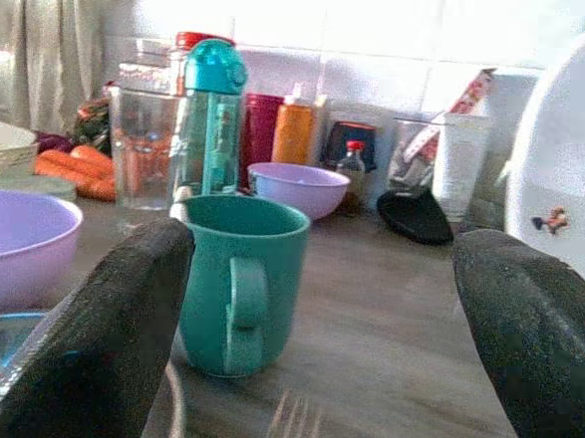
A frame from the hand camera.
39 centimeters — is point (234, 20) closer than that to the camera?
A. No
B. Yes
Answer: A
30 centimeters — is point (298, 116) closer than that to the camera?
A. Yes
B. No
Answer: B
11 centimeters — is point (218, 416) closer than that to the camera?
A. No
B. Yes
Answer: A
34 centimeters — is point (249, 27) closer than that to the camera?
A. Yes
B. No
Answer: B
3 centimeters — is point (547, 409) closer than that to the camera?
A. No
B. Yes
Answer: A
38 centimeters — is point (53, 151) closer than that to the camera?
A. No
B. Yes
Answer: A
